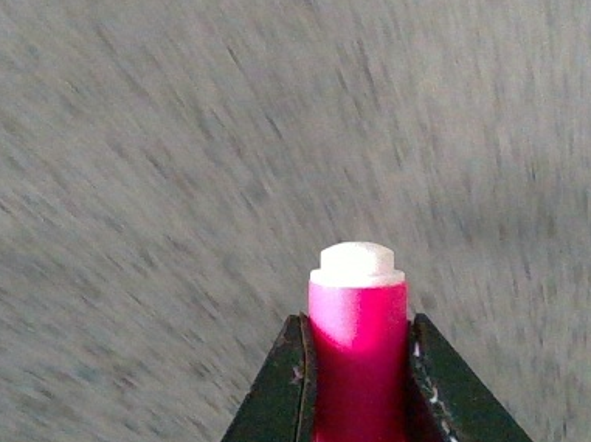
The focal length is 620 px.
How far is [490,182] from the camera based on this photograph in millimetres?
193

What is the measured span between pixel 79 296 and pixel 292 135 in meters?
0.082

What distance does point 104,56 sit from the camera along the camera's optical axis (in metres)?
0.209

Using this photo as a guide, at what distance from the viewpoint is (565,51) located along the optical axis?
0.683 ft

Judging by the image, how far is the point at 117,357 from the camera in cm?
17.5

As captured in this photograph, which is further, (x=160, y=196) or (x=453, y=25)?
(x=453, y=25)

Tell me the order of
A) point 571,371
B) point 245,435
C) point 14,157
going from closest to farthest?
point 245,435
point 571,371
point 14,157

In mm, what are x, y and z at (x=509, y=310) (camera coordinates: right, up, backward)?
(62, -26, -180)

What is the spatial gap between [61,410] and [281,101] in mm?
114

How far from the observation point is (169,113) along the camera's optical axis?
201mm

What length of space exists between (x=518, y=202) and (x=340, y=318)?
12.1 centimetres

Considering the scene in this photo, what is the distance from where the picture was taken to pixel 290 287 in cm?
18.2

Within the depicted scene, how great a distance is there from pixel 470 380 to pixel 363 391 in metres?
0.015

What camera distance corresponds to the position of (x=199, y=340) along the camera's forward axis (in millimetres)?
177

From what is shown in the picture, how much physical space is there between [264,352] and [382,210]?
56 mm

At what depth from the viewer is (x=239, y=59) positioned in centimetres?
20.8

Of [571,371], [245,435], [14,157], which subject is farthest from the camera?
[14,157]

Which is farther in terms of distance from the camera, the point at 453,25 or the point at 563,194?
the point at 453,25

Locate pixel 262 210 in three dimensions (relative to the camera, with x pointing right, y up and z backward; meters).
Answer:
(-0.010, 0.003, -0.190)

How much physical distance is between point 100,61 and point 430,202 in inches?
4.72

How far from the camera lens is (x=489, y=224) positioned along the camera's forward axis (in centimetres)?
18.8

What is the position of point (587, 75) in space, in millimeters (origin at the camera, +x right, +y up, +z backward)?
(98, 49, -205)

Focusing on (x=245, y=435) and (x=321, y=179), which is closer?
(x=245, y=435)
